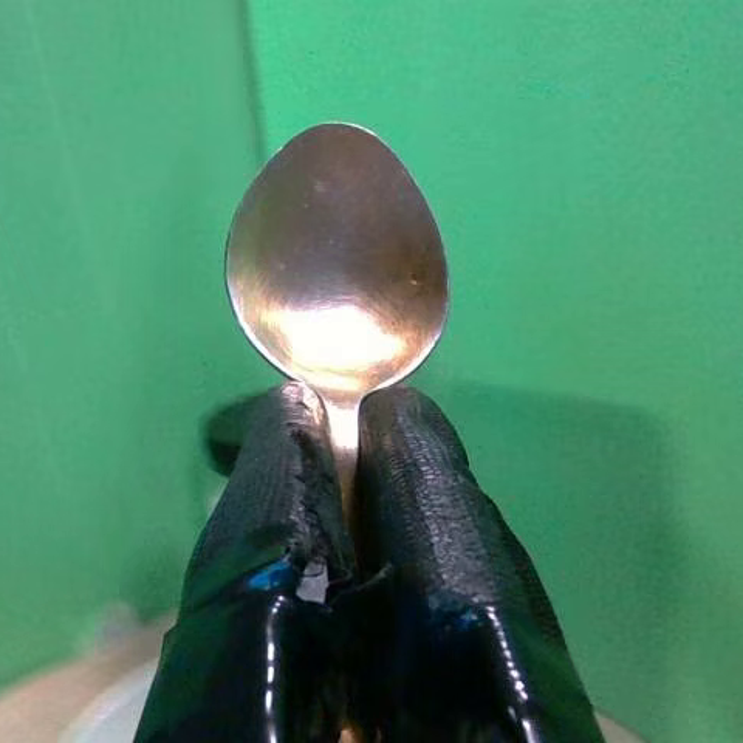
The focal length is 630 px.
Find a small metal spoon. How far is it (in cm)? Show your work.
Pixel: (335, 256)
Endpoints: (270, 359), (444, 265)
Apparent span = √((444 - 270)² + (359 - 265)²) = 198 px
True span ≈ 3.7 cm
Distance from the camera = focal length · true span / apparent span = 630 · 3.7 / 198 = 11.8 cm
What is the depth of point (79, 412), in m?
0.392
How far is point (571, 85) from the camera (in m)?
0.243
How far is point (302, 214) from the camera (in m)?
0.115
